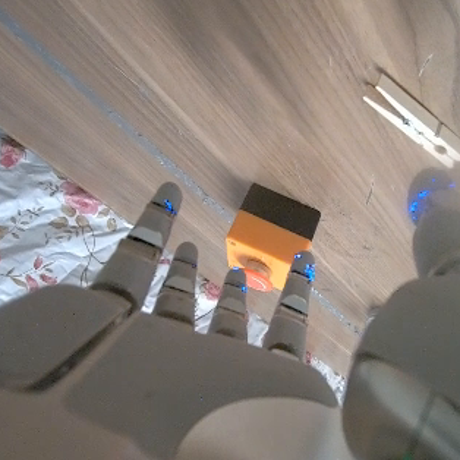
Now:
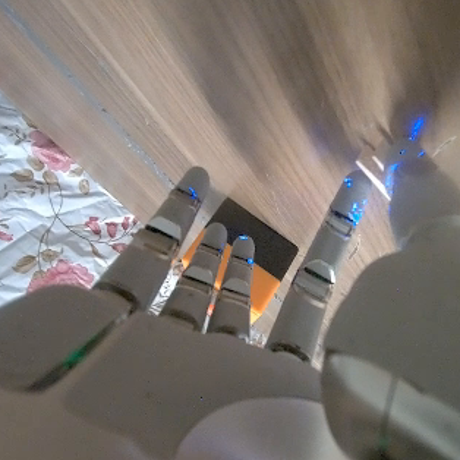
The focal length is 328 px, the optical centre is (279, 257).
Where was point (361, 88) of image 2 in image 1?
[358, 38]
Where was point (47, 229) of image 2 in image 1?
[85, 267]
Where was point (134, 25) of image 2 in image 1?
[173, 46]
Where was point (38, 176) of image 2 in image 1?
[72, 221]
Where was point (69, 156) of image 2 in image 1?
[96, 198]
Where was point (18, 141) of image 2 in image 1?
[52, 193]
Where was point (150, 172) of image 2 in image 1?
[178, 184]
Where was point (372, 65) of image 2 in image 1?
[365, 17]
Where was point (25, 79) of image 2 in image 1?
[63, 130]
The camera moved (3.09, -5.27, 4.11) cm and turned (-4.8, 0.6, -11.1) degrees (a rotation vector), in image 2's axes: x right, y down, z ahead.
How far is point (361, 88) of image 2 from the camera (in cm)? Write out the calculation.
Match in image 1: (358, 38)
Lens distortion: small, but non-square pixels can throw off triangulation
Depth ≈ 12.7 cm
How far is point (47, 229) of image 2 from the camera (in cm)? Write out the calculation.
Match in image 1: (85, 267)
Lens distortion: small
With the camera's turn undone = (85, 267) rotated by (4.8, -0.6, 11.1) degrees = (84, 201)
Shift in x = 84 - 47 = 37 px
Pixels from centre = 84 - 279 = -195 px
Depth = (focal length × move right - pixels from centre × move ahead) / shift = (328 × 3.09 - (-195) × 4.11) / 37 = (1013.52 - (-801.45)) / 37 = 1814.97 / 37 = 49.1 cm
